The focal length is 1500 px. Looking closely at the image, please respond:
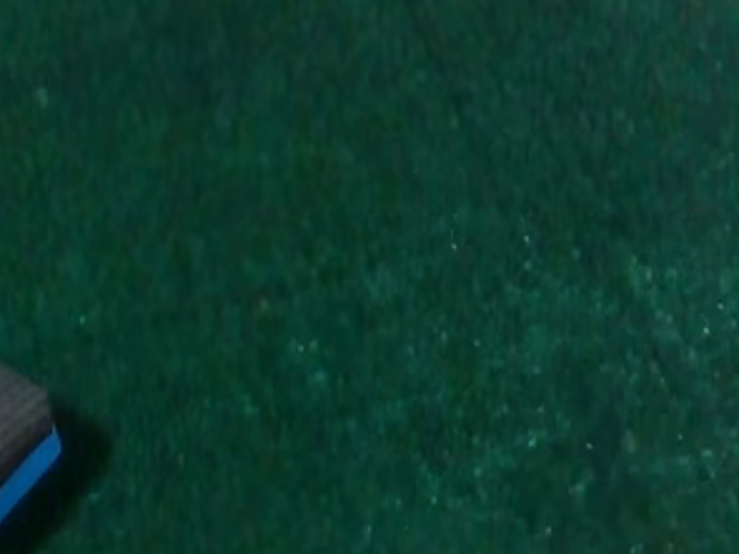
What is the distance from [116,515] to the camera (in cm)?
42.6

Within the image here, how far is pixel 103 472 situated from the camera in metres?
0.434

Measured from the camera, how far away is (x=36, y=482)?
43.2cm

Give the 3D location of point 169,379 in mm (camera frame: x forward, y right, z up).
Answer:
(452, -60, -31)

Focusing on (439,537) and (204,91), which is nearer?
(439,537)

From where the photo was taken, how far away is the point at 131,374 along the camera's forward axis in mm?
453

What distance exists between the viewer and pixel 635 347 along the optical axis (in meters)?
0.454

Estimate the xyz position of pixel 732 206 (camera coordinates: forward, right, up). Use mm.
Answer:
(483, 111, 22)

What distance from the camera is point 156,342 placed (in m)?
0.461

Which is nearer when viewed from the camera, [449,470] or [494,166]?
[449,470]

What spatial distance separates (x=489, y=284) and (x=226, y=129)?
0.356ft

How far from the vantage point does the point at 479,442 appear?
437 millimetres

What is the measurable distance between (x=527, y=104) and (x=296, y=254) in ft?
0.316

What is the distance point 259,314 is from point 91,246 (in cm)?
6.3

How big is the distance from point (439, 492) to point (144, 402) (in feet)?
0.301

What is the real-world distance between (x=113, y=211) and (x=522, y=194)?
0.434 ft

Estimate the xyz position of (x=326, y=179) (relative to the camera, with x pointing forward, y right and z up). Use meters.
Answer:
(0.496, -0.014, 0.032)

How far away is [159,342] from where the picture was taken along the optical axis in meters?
0.461

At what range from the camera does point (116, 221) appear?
0.489 m

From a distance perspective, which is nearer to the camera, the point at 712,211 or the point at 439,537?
the point at 439,537

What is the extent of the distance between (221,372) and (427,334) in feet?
0.206
